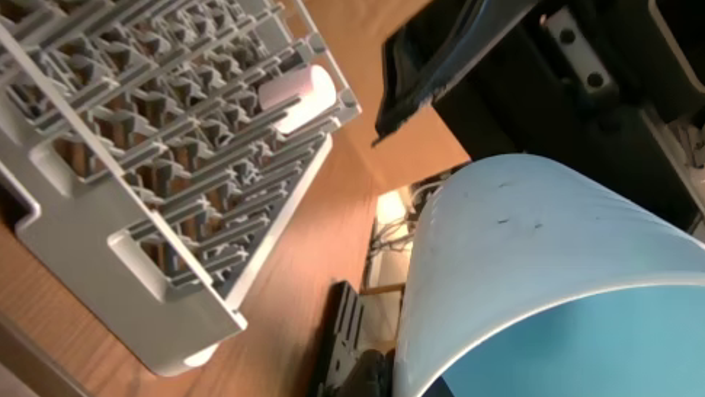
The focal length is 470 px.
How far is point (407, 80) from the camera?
0.14m

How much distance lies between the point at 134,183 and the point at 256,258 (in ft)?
0.45

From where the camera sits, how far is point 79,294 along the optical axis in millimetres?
361

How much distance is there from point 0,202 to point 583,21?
377 mm

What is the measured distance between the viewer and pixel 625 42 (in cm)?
16.3

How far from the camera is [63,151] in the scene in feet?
1.01

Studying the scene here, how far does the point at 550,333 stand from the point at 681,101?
0.337 ft

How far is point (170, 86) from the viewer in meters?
0.53

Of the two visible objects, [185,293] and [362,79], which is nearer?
[185,293]

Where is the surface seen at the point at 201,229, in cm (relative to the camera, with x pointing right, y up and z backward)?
(-14.8, -3.0, -47.9)

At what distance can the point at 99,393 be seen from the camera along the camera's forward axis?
351 millimetres

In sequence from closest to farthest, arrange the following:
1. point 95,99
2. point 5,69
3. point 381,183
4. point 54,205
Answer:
point 5,69, point 54,205, point 95,99, point 381,183

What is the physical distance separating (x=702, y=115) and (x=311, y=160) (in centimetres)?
45.3

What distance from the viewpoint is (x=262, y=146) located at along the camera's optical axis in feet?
1.98

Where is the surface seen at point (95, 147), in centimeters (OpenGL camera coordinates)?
(-15.9, 3.1, -30.6)

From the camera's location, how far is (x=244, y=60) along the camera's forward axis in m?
0.65

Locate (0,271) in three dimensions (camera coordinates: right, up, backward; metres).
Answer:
(-0.231, -0.048, -0.327)

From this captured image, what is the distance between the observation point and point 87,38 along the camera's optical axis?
442 millimetres

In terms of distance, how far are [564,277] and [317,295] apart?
1.982 feet

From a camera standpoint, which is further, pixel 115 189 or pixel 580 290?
pixel 115 189

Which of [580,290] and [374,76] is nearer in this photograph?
[580,290]

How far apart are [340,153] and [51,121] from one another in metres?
0.62

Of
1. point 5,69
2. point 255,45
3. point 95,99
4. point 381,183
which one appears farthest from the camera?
point 381,183
